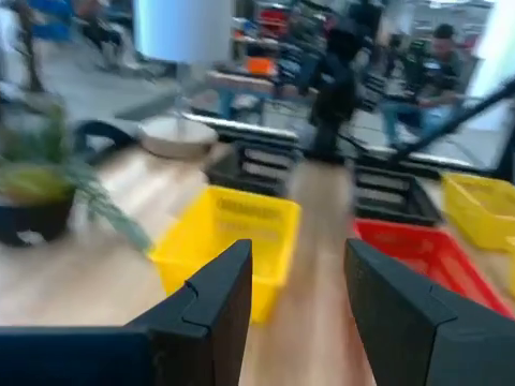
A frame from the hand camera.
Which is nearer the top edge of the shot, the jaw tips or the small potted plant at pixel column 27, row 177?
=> The small potted plant at pixel column 27, row 177.
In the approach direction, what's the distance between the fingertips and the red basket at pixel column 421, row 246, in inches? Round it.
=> Around 10 in.
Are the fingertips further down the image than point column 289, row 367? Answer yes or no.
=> No.
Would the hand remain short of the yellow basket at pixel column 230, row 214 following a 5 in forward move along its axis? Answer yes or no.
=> Yes.
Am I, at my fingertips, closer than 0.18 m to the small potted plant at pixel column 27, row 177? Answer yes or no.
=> No.
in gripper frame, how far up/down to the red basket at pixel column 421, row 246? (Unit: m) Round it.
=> 0.13 m down.
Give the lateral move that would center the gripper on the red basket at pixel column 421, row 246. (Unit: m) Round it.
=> 0.15 m to the right.
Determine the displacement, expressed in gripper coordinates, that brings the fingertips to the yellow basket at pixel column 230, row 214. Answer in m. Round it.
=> 0.06 m to the left / 0.11 m down / 0.29 m forward.
